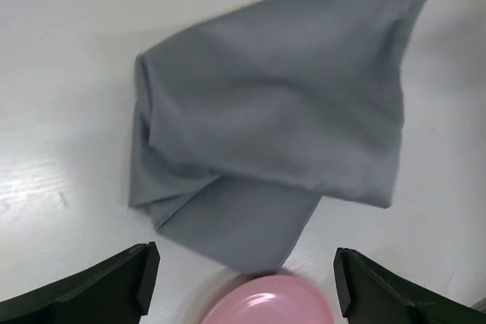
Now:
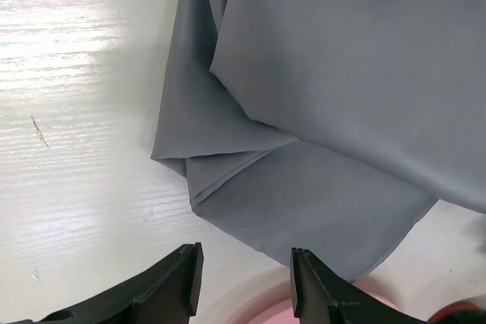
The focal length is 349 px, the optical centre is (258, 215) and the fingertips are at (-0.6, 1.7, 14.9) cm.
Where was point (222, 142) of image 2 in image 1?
[167, 190]
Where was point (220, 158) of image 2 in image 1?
[168, 200]
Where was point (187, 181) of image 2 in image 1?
[150, 217]
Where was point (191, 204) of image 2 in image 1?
[155, 229]
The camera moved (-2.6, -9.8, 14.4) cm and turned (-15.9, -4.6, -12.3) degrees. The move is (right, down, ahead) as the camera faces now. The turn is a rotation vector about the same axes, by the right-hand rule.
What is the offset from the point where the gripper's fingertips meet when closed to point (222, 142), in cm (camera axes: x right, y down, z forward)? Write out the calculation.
Match in image 1: (167, 190)
Lens distortion: small
With the camera's turn undone = (167, 190) rotated by (15.9, 4.6, 12.3) degrees = (210, 73)
Parallax in y = 73 - 142 = -69 px
Pixels from centre = 73 - 215 = -142 px
Depth = (focal length * move down - pixels from centre * move ahead) / parallax = (349 * (-9.8) - (-142) * 14.4) / (-69) = (-3420.2 - (-2044.8)) / (-69) = -1375.4 / (-69) = 19.9 cm
Right of the camera = (x - centre x) * depth / focal length = (222 - 258) * 19.9 / 349 = -2.1 cm
Down from the camera = (y - centre y) * depth / focal length = (142 - 215) * 19.9 / 349 = -4.2 cm
From the fingertips = (right, down, depth) - fingertips = (-2.1, -4.2, 19.9) - (-0.6, 1.7, 14.9) = (-1.5, -5.9, 5.0) cm
Would closing now pinch that exact spot? no
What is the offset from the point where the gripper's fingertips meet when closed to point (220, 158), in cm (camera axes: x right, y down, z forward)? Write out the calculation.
Match in image 1: (168, 200)
Lens distortion: small
With the camera's turn undone = (168, 200) rotated by (15.9, 4.6, 12.3) degrees = (209, 84)
Parallax in y = 84 - 158 = -74 px
Pixels from centre = 84 - 215 = -131 px
Depth = (focal length * move down - pixels from centre * move ahead) / parallax = (349 * (-9.8) - (-131) * 14.4) / (-74) = (-3420.2 - (-1886.4)) / (-74) = -1533.8 / (-74) = 20.7 cm
Right of the camera = (x - centre x) * depth / focal length = (220 - 258) * 20.7 / 349 = -2.3 cm
Down from the camera = (y - centre y) * depth / focal length = (158 - 215) * 20.7 / 349 = -3.4 cm
From the fingertips = (right, down, depth) - fingertips = (-2.3, -3.4, 20.7) - (-0.6, 1.7, 14.9) = (-1.7, -5.1, 5.8) cm
Would closing now pinch that exact spot? no
